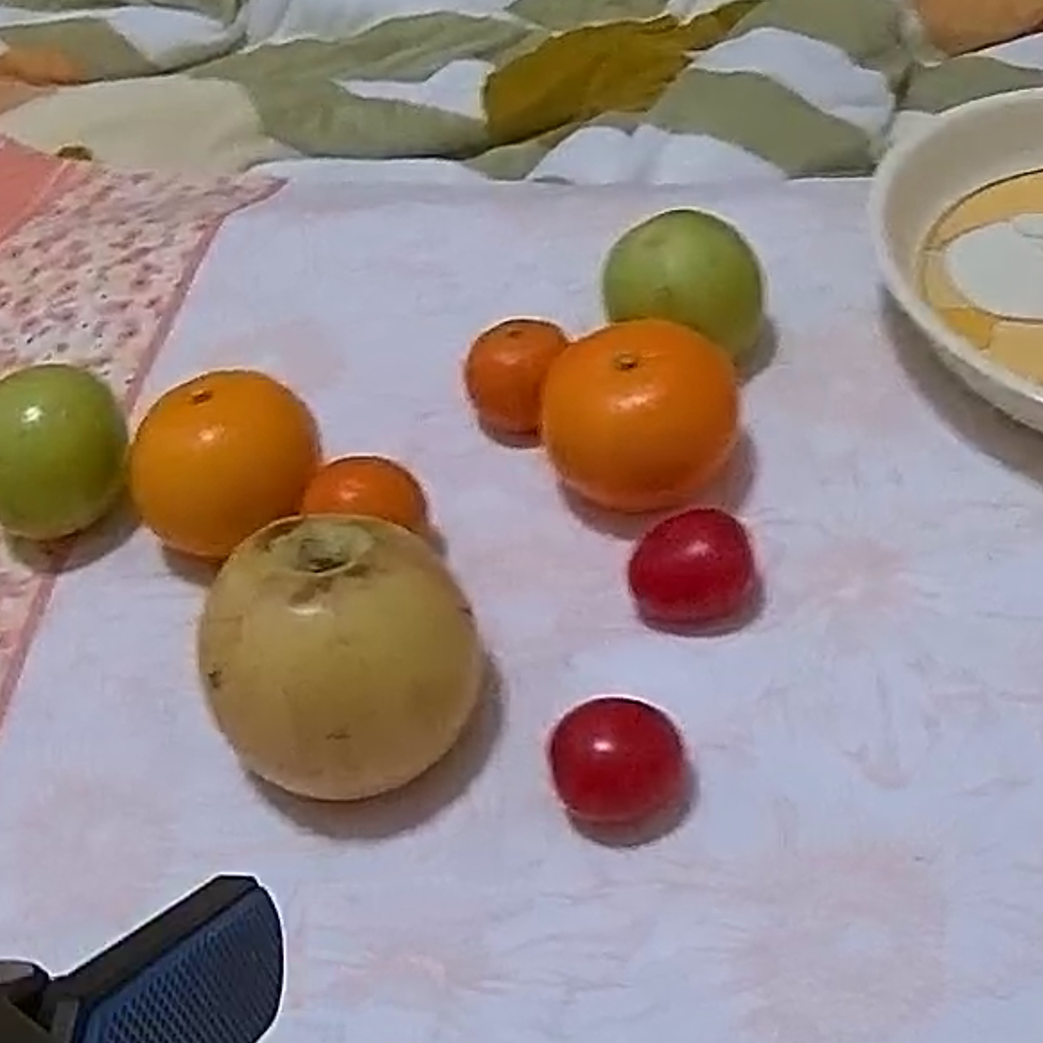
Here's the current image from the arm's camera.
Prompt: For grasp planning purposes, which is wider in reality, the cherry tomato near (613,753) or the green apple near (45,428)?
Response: green apple

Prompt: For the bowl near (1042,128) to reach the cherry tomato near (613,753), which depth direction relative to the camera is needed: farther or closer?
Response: closer

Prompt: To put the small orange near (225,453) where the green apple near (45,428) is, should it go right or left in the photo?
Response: left

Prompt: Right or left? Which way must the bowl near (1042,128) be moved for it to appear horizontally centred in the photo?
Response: left

